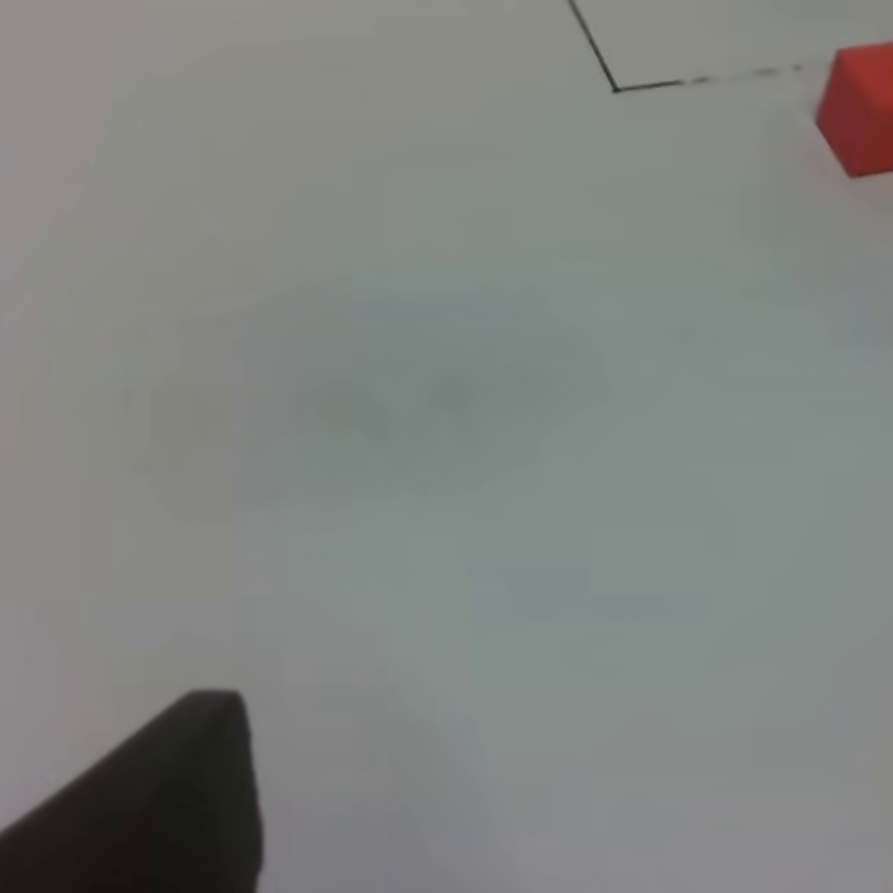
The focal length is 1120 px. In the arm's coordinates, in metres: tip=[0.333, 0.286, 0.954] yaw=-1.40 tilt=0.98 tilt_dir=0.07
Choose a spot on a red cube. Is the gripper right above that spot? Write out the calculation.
Red cube: pixel (882, 108)
Where the gripper would land: below the image
Offset right in the image ≈ 0.150 m
Offset up in the image ≈ 0.344 m
Image right, in the arm's axes = (cos(yaw), sin(yaw)) = (cos(-1.40), sin(-1.40)) = (0.170, -0.985)
Image up, in the arm's axes = (-sin(yaw), cos(yaw)) = (0.985, 0.170)
Move = offset right · image right + offset up · image up = 0.150 · (0.170, -0.985) + 0.344 · (0.985, 0.170) = (0.364, -0.089) m
Goal = tip + move = (0.333, 0.286) + (0.364, -0.089) = (0.697, 0.197) m
Length of the move = √(0.364² + (-0.089)²) = 0.375 m
Lined up (within 0.02 m)? 0.375 ≥ 0.02, so no
